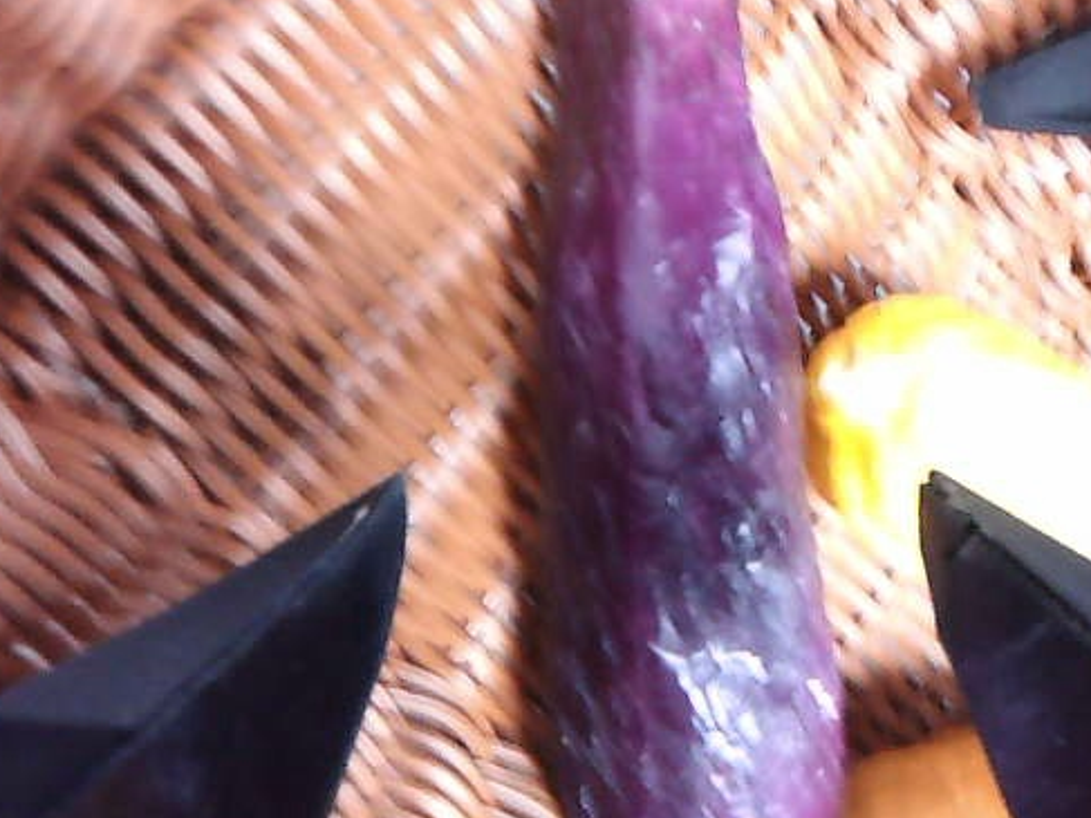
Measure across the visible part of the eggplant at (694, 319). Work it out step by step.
Physical size ≈ 3.1 cm
Opposite edges: (541, 324), (796, 317)
Size in pixels = √((796 - 541)² + (324 - 317)²) = 255 px
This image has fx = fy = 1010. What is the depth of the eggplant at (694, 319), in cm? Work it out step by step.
Distance from the camera = focal length × physical size / size in pixels = 1010 × 3.1 / 255 = 12.3 cm
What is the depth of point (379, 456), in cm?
13.8
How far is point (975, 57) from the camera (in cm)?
15.2
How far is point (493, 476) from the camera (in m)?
0.140
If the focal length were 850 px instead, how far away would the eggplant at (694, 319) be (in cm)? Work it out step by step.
Distance from the camera = focal length × physical size / size in pixels = 850 × 3.1 / 255 = 10.3 cm
